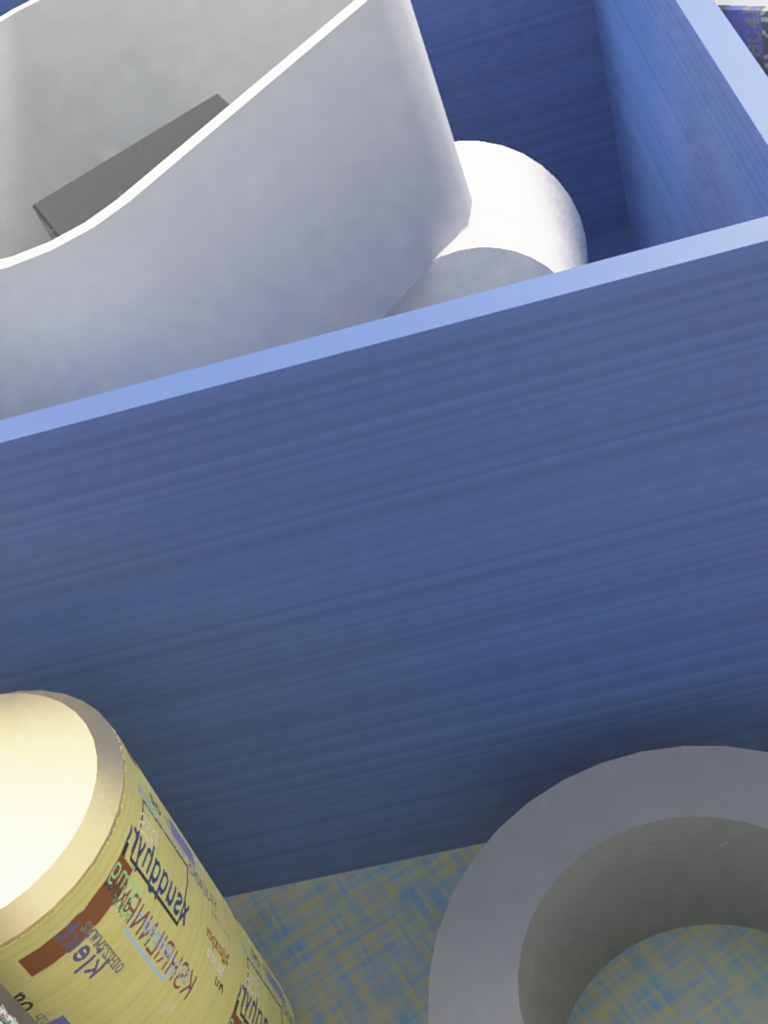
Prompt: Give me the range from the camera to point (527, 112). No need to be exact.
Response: 53cm

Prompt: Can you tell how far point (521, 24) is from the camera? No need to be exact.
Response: 51cm

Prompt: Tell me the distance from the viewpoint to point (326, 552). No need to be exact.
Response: 29cm

